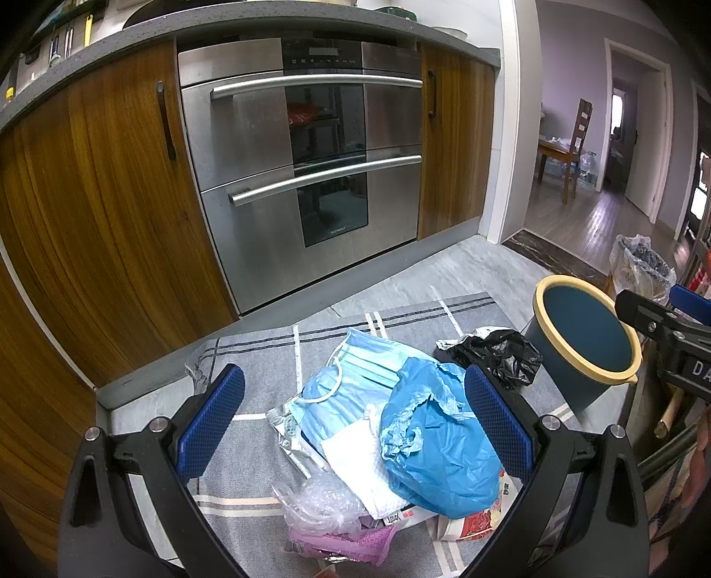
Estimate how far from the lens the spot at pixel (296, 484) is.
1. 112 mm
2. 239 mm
2

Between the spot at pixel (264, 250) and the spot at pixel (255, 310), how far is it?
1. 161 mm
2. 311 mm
1

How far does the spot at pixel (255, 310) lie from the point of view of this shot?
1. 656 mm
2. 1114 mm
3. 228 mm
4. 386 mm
1

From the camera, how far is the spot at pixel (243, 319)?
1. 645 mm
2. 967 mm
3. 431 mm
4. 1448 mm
1

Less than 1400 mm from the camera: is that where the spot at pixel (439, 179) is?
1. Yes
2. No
1

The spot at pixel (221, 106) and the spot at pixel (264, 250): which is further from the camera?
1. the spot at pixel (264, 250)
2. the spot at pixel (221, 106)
1

